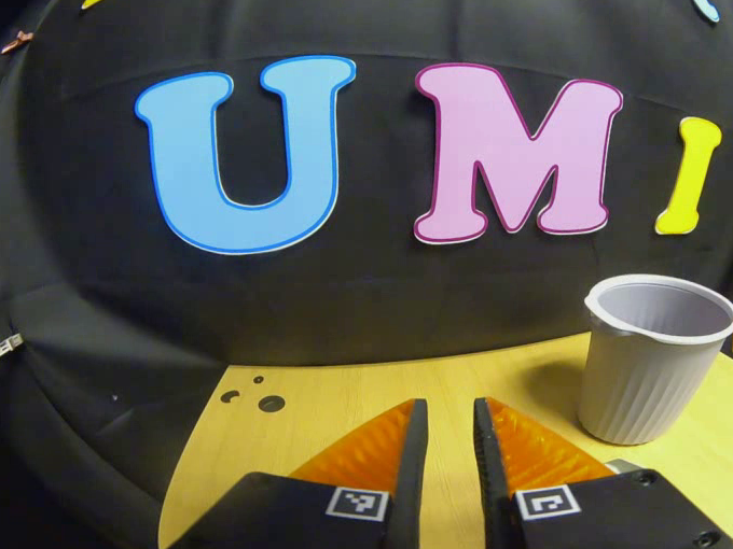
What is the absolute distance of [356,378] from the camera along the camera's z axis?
2.279ft

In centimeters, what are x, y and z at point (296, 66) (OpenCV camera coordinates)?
(-11.1, -31.0, 38.1)

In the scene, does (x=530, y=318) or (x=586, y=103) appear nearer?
(x=586, y=103)

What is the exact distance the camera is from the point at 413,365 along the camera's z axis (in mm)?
717

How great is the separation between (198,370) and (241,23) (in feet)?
2.45

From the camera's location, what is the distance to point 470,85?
1.308 feet

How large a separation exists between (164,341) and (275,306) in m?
0.29

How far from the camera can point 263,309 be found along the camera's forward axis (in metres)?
0.61

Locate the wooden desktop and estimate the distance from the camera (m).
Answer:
(355, 391), 0.655 m

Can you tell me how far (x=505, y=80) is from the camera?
1.267ft

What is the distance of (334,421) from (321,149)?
512 mm

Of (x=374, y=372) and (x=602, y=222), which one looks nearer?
(x=602, y=222)

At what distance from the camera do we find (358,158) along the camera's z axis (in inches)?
18.46

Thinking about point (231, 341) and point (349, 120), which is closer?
point (349, 120)

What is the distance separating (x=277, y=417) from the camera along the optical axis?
23.28 inches

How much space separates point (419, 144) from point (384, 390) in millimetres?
512

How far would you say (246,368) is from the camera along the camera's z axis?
739 mm

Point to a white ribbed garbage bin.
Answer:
[654, 367]

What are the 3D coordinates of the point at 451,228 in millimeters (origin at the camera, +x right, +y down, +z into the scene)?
(132, -81, 524)
